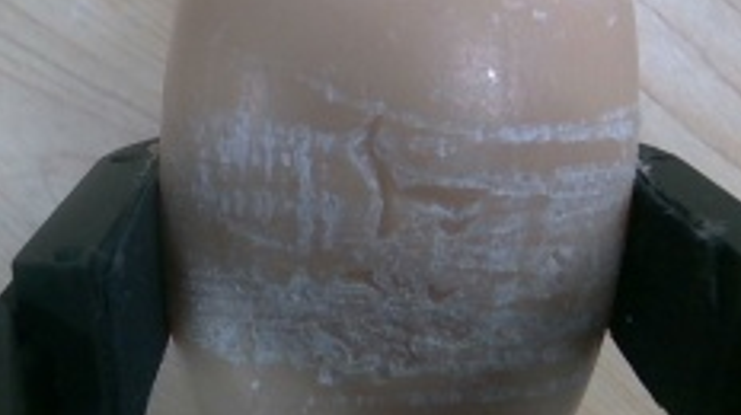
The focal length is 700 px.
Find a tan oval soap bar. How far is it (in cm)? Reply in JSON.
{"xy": [397, 116], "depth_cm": 6.6}
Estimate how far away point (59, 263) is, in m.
0.066
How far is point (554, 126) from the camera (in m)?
0.070
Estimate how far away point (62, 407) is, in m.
0.070
